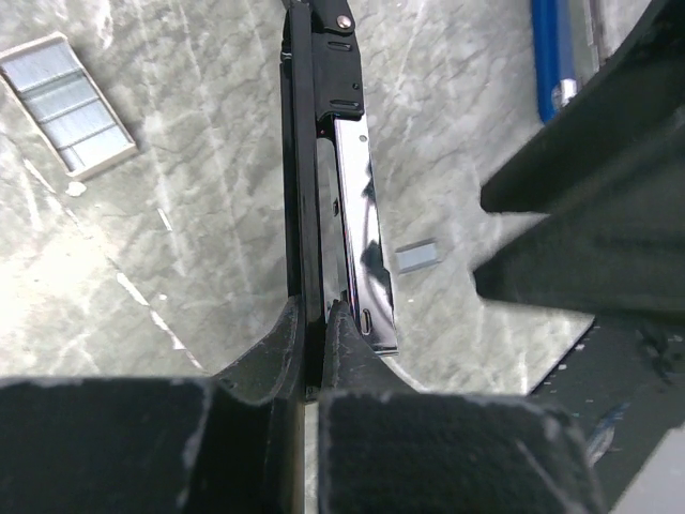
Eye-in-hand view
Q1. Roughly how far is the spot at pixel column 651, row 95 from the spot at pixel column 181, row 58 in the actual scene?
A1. approx. 0.197 m

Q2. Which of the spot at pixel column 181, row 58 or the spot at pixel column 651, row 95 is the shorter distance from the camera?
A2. the spot at pixel column 651, row 95

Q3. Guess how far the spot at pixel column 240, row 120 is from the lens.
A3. approx. 0.212 m

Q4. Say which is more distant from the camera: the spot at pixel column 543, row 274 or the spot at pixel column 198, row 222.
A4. the spot at pixel column 198, row 222

